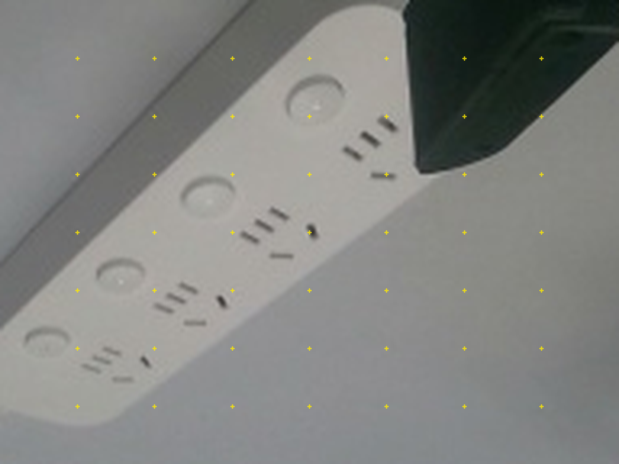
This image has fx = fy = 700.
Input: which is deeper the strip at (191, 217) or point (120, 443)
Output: Point (120, 443).
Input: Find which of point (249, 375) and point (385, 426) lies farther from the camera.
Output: Point (385, 426).
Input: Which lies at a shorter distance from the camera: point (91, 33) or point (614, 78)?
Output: Point (91, 33).
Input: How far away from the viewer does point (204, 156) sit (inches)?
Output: ~7.3 inches.
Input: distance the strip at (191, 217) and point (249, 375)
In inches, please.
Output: ~5.8 inches.
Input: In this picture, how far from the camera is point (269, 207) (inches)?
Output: ~8.0 inches.
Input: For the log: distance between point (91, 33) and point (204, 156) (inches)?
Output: ~1.8 inches.
